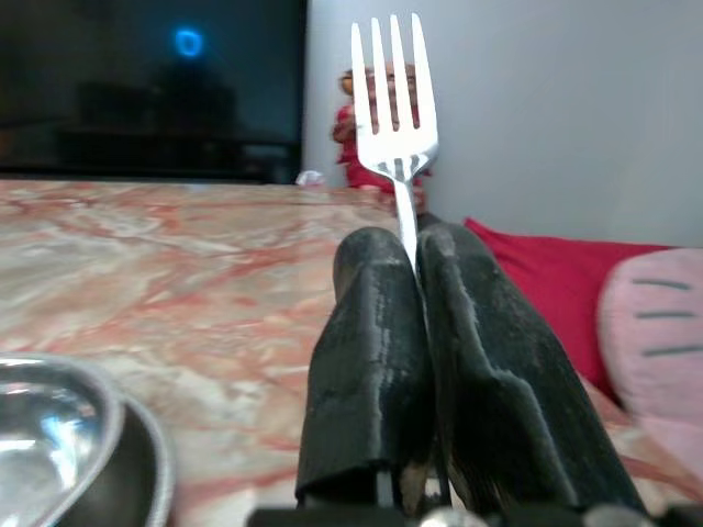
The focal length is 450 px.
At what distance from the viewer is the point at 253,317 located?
1.349 ft

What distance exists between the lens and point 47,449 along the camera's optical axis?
22.0 cm

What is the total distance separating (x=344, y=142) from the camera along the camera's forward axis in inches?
50.58

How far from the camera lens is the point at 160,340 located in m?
0.36

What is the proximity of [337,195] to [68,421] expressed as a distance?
0.71 meters

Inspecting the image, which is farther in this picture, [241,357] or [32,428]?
[241,357]

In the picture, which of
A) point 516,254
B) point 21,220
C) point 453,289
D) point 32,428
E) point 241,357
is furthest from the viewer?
point 516,254

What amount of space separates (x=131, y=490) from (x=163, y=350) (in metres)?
0.17

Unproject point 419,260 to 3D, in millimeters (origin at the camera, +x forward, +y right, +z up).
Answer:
(89, 13, 0)

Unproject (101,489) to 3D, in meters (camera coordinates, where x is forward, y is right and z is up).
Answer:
(0.177, -0.100, -0.092)

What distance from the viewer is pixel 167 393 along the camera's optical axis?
30.6cm

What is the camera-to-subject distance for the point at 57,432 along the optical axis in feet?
0.73

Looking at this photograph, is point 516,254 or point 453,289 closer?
point 453,289

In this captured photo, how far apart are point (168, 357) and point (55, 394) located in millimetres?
112

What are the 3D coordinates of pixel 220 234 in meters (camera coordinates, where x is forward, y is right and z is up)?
(0.619, -0.185, 0.036)

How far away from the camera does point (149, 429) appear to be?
22.5 cm

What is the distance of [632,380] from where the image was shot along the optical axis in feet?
2.00

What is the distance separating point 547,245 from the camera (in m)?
0.88

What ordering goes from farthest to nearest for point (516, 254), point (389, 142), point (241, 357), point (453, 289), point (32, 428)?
1. point (516, 254)
2. point (241, 357)
3. point (32, 428)
4. point (389, 142)
5. point (453, 289)

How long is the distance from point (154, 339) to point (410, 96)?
0.32 meters

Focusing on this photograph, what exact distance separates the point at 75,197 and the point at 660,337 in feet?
3.08

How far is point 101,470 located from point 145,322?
0.23 meters

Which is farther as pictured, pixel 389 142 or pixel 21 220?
pixel 21 220
